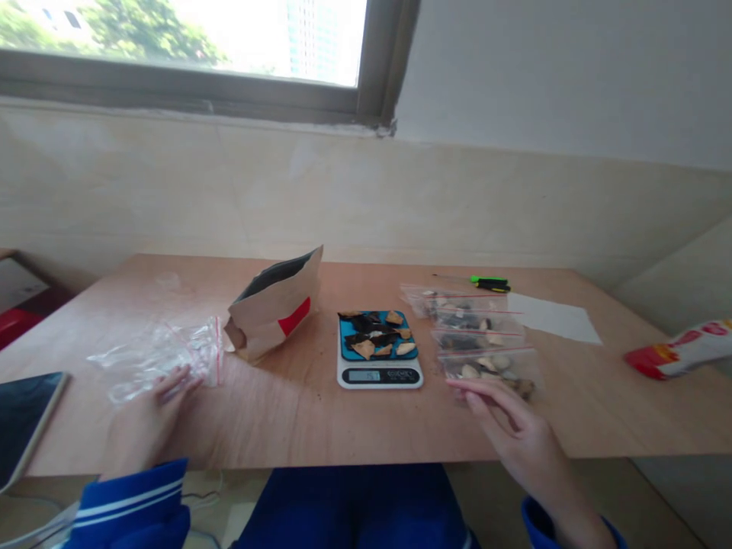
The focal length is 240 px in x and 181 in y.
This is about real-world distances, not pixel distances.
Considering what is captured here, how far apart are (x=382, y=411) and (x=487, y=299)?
340mm

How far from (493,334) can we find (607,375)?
0.217 meters

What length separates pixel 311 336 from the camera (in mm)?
442

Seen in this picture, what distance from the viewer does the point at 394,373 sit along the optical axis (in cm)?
38.4

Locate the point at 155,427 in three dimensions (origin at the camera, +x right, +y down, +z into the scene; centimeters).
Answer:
(-21.9, 21.2, 23.9)

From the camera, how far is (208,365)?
363mm

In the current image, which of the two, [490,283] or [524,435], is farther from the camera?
[490,283]

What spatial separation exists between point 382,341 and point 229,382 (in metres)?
0.247

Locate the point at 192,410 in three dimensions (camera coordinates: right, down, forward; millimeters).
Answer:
(-234, 244, 313)

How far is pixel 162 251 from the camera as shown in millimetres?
597

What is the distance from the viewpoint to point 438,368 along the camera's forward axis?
40.8cm

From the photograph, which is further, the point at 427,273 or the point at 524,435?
the point at 427,273

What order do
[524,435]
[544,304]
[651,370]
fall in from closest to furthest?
[524,435], [651,370], [544,304]

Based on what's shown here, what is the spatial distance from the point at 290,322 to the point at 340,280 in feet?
0.924

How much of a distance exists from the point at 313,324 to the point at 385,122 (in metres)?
0.503

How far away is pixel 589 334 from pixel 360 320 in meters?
0.486

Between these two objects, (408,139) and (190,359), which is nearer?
(190,359)

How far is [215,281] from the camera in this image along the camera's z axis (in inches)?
21.30

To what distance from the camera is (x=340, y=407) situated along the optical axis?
34.0cm

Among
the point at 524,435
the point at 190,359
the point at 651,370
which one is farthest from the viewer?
the point at 651,370

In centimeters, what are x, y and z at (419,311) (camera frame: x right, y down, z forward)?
(10.7, 10.1, 49.8)

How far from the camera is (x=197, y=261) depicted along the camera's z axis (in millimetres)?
609

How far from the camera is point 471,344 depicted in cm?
43.6
